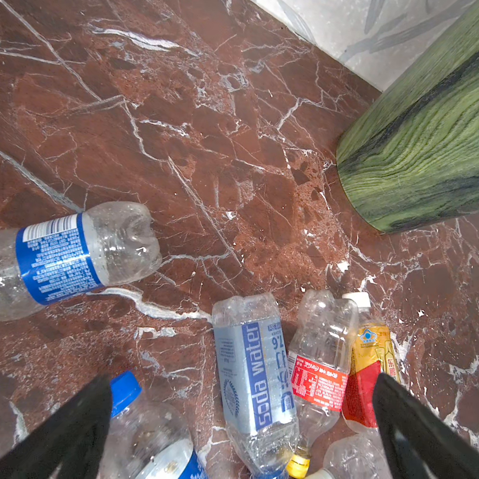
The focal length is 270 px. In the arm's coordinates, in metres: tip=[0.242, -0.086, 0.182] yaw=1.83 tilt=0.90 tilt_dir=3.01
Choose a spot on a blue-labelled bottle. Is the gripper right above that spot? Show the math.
Blue-labelled bottle: pixel (252, 360)
Spot straight below the gripper: (155, 362)
Offset right in the image ~ 0.068 m
Offset up in the image ~ 0.002 m
Image right, in the arm's axes = (cos(yaw), sin(yaw)) = (cos(1.83), sin(1.83)) = (-0.256, 0.967)
Image up, in the arm's axes = (-sin(yaw), cos(yaw)) = (-0.967, -0.256)
Move = offset right * image right + offset up * image up = 0.068 * (-0.256, 0.967) + 0.002 * (-0.967, -0.256) = (-0.019, 0.065) m
Target = tip + move = (0.242, -0.086) + (-0.019, 0.065) = (0.223, -0.021) m
Length of the move = sqrt((-0.019)**2 + 0.065**2) = 0.068 m
Lined up (within 0.02 m)? 0.068 >= 0.02, so no
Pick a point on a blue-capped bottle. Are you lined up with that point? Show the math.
Blue-capped bottle: pixel (18, 270)
Spot straight below the gripper: (155, 362)
Offset right in the image ~ -0.102 m
Offset up in the image ~ 0.058 m
Image right, in the arm's axes = (cos(yaw), sin(yaw)) = (cos(1.83), sin(1.83)) = (-0.256, 0.967)
Image up, in the arm's axes = (-sin(yaw), cos(yaw)) = (-0.967, -0.256)
Move = offset right * image right + offset up * image up = -0.102 * (-0.256, 0.967) + 0.058 * (-0.967, -0.256) = (-0.030, -0.113) m
Target = tip + move = (0.242, -0.086) + (-0.030, -0.113) = (0.212, -0.199) m
Length of the move = sqrt((-0.030)**2 + (-0.113)**2) = 0.117 m
Lined up (within 0.02 m)? 0.117 >= 0.02, so no
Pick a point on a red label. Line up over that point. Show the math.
Red label: pixel (319, 383)
Spot straight below the gripper: (155, 362)
Offset right in the image ~ 0.137 m
Offset up in the image ~ -0.019 m
Image right, in the arm's axes = (cos(yaw), sin(yaw)) = (cos(1.83), sin(1.83)) = (-0.256, 0.967)
Image up, in the arm's axes = (-sin(yaw), cos(yaw)) = (-0.967, -0.256)
Move = offset right * image right + offset up * image up = 0.137 * (-0.256, 0.967) + (-0.019) * (-0.967, -0.256) = (-0.017, 0.137) m
Target = tip + move = (0.242, -0.086) + (-0.017, 0.137) = (0.225, 0.051) m
Length of the move = sqrt((-0.017)**2 + 0.137**2) = 0.138 m
Lined up already (within 0.02 m)? 0.138 >= 0.02, so no
